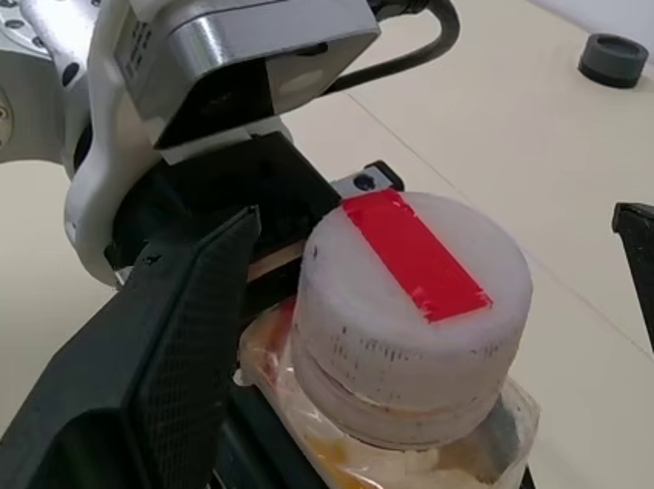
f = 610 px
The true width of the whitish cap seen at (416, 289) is 0.038m.
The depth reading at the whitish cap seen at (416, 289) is 0.098m.
